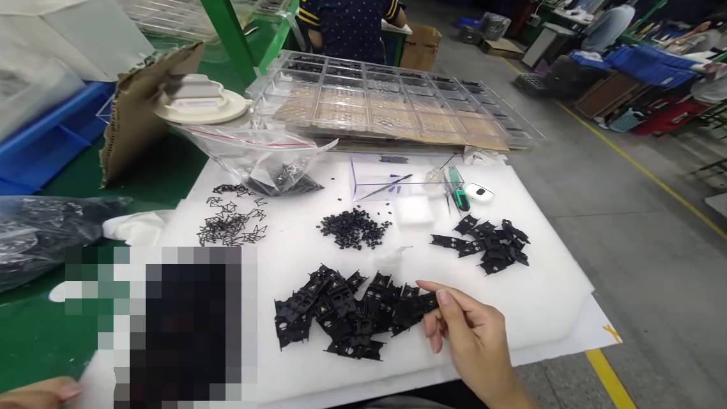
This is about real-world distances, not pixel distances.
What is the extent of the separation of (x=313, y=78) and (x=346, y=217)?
430 millimetres

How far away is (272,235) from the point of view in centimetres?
29.1

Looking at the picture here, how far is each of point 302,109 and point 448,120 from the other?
0.280 meters

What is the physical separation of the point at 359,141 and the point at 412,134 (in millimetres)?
112

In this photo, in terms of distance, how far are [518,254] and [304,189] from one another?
0.336 metres

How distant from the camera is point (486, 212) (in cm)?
32.6

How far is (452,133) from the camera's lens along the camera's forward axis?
1.209 feet

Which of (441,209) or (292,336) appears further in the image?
(441,209)

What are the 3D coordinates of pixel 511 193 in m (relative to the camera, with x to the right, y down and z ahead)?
(0.287, -0.030, 0.358)

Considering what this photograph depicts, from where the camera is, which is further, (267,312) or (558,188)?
(558,188)

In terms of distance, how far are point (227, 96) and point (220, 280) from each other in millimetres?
277

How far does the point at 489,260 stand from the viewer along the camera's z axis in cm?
27.1

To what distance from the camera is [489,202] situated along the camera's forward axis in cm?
33.4

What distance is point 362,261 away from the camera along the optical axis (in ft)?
0.898

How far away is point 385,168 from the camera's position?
38.4 cm

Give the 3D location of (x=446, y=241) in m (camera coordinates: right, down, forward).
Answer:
(0.124, 0.073, 0.292)

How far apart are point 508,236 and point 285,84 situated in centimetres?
55.6

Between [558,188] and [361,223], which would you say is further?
[558,188]

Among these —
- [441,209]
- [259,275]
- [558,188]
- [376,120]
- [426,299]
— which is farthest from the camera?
[558,188]

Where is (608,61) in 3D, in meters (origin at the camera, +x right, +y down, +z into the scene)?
(2.384, -1.859, 1.649)

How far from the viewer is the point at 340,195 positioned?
33.6 centimetres

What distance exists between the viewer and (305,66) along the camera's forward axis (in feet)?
1.597

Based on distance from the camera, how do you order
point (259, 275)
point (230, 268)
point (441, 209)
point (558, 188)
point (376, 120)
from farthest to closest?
1. point (558, 188)
2. point (376, 120)
3. point (441, 209)
4. point (259, 275)
5. point (230, 268)
